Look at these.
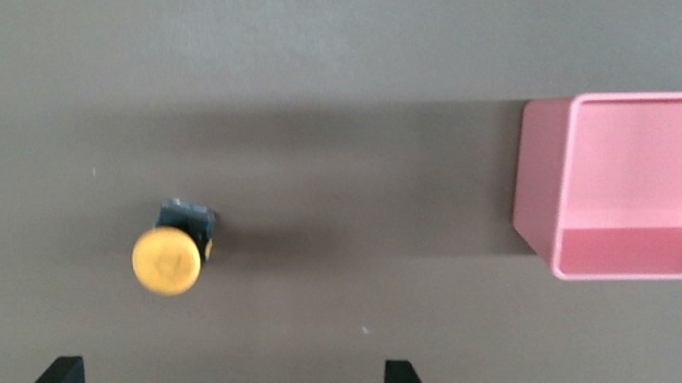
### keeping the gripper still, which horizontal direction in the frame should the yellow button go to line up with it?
right

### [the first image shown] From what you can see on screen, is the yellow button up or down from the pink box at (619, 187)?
down

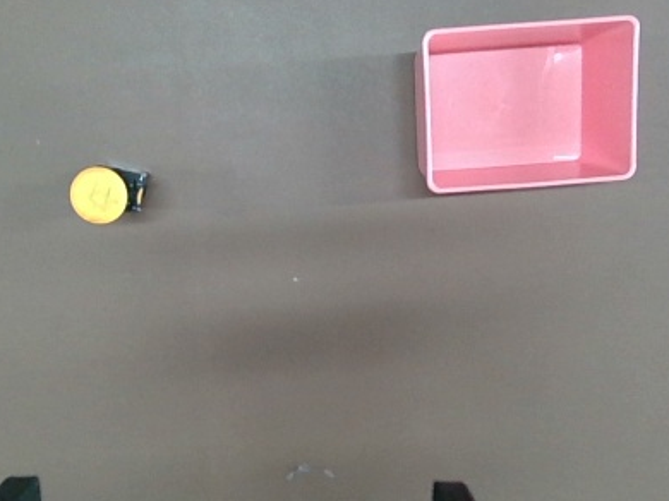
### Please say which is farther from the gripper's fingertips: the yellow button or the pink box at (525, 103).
pink box

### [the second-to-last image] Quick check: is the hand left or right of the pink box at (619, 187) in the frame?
left

